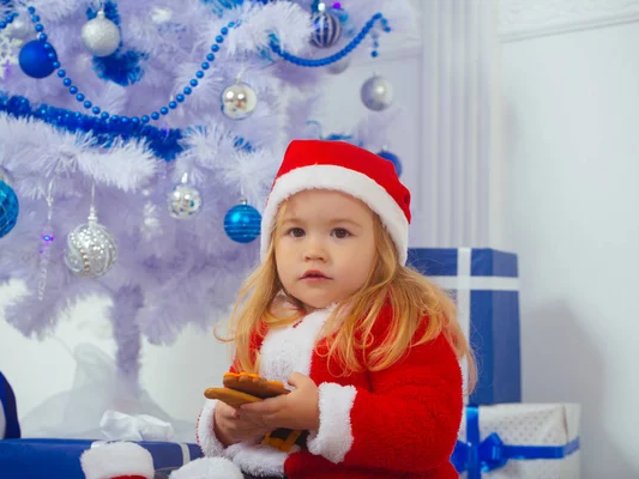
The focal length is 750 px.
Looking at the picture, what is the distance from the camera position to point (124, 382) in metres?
1.73

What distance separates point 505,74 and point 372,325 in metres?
1.32

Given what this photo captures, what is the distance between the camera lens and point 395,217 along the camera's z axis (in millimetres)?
1044

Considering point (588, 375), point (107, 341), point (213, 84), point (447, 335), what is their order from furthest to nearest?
point (107, 341), point (588, 375), point (213, 84), point (447, 335)

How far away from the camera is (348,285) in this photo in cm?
100

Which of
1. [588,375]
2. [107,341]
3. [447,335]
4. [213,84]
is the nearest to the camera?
[447,335]

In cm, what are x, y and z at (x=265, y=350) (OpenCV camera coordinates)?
(-7, 15, 102)

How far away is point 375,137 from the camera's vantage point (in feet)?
5.93

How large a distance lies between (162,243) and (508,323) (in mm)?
784

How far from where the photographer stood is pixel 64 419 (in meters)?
1.75

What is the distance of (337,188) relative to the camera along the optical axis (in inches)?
39.5

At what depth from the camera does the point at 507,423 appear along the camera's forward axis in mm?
1523

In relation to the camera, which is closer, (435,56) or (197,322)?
(197,322)

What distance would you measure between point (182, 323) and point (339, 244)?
77 cm

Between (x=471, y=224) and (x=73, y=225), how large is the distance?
1.04 m

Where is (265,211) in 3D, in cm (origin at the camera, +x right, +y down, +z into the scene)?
(-8, -4, 109)

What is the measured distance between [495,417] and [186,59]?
0.97m

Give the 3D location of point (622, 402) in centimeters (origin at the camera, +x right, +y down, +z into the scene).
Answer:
(74, 40, 184)

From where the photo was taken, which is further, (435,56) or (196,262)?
(435,56)

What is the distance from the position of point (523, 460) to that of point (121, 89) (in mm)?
1104

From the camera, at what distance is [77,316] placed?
2291 millimetres

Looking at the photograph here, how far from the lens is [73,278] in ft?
5.46
